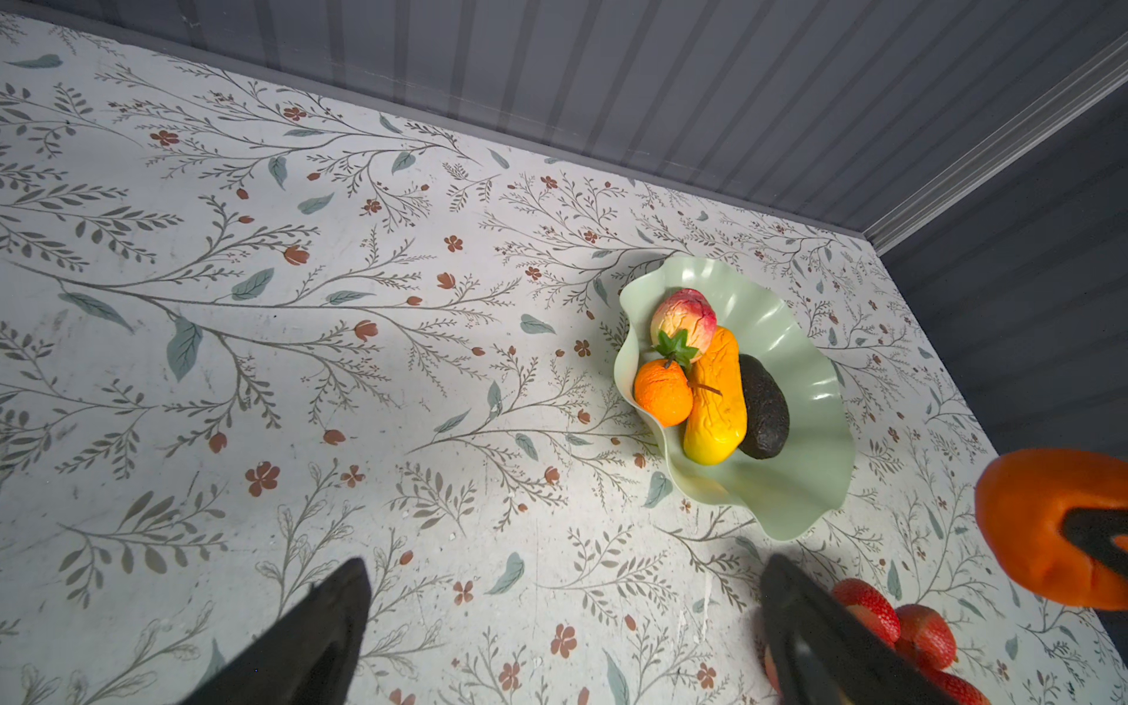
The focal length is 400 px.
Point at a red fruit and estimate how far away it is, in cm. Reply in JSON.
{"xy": [926, 644], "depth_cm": 26.4}
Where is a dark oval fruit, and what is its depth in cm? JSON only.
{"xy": [769, 417], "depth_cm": 32.5}
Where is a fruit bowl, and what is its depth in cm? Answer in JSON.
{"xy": [789, 488], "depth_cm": 31.7}
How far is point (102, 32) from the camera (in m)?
0.315
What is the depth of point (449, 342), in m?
0.304
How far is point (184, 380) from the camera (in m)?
0.229
